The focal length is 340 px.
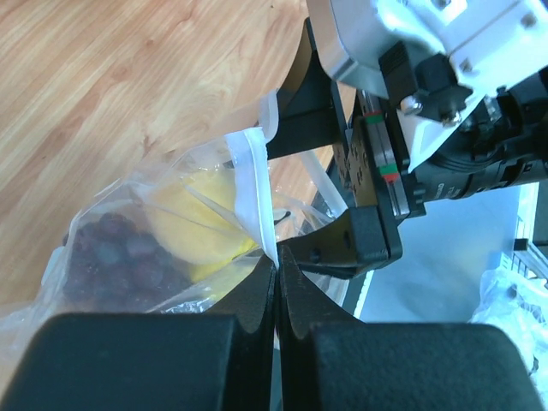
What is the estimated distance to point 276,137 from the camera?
0.215 m

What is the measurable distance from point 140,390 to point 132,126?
0.343 meters

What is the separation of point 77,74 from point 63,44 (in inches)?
1.16

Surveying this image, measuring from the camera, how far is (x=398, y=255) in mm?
131

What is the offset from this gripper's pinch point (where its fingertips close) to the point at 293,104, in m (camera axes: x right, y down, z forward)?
(0.009, -0.078, 0.036)

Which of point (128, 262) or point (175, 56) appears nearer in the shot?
point (128, 262)

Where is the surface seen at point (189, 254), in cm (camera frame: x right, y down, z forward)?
(-8.6, 4.5, 32.1)

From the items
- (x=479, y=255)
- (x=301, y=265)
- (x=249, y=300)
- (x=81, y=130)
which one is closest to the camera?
(x=249, y=300)

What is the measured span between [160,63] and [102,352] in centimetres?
37.8

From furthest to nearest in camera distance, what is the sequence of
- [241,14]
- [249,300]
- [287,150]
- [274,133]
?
[241,14], [287,150], [274,133], [249,300]

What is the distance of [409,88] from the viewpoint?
3.88 inches

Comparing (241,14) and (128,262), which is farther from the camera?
(241,14)

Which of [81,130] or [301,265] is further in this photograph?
[81,130]

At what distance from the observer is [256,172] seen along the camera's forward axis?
0.428ft

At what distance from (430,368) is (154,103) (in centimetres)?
36.6

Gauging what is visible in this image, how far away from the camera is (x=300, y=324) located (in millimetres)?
69

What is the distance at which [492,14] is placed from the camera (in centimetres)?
9.5

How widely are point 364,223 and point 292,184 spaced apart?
296 mm

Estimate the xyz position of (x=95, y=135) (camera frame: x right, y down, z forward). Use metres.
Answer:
(-0.173, -0.068, 0.310)

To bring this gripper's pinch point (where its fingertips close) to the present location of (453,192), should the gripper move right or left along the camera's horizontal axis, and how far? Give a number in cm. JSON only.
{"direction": "right", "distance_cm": 9.0}

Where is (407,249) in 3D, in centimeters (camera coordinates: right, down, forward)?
(20.3, 6.6, 53.1)

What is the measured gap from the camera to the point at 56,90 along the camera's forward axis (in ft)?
0.974

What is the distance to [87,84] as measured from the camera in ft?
1.021

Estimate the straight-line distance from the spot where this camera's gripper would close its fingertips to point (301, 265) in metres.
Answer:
0.032

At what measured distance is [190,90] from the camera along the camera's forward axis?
1.203 ft

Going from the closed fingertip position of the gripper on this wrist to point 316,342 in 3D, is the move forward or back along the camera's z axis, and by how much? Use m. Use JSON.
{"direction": "back", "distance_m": 0.115}

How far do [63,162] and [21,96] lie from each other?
0.063m
